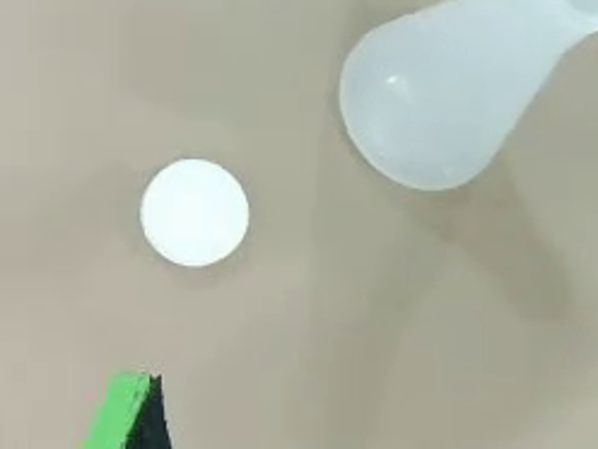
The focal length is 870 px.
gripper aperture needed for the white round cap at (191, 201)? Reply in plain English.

From the image, the width of the white round cap at (191, 201) is estimated at 53 mm.

